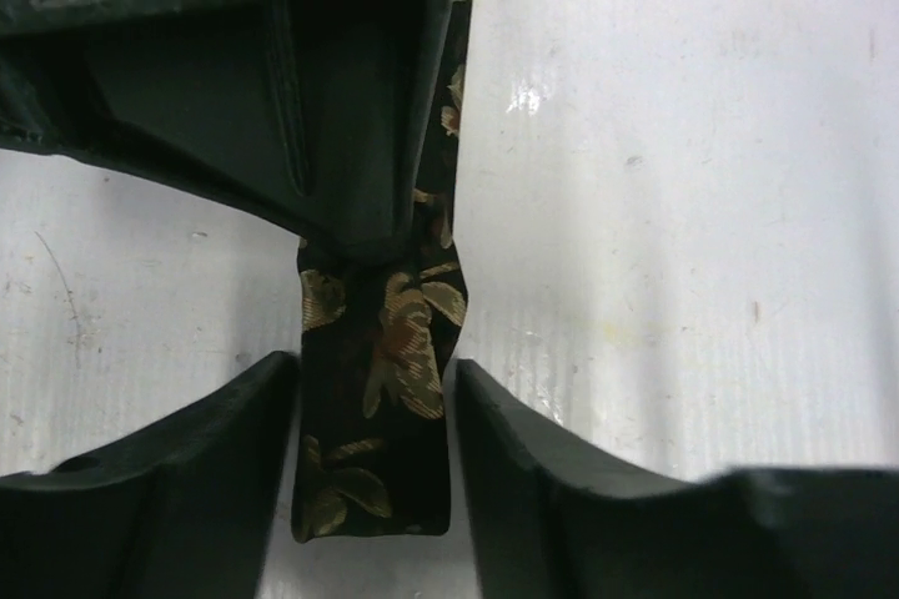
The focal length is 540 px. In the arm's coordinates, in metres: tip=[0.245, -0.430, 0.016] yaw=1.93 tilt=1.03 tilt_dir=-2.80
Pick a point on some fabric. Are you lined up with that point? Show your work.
Fabric: pixel (383, 312)
Going straight down, the gripper lands at: (371, 367)
Error right in the image ≈ 0.003 m
Error up in the image ≈ 0.013 m
Image right, in the arm's axes = (cos(yaw), sin(yaw)) = (cos(1.93), sin(1.93)) = (-0.352, 0.936)
Image up, in the arm's axes = (-sin(yaw), cos(yaw)) = (-0.936, -0.352)
Move = error right · image right + error up · image up = 0.003 · (-0.352, 0.936) + 0.013 · (-0.936, -0.352) = (-0.013, -0.002) m
Target = tip + move = (0.245, -0.430) + (-0.013, -0.002) = (0.232, -0.432) m
Distance to move = √((-0.013)² + (-0.002)²) = 0.013 m
Lined up (within 0.02 m)? 0.013 < 0.02, so yes
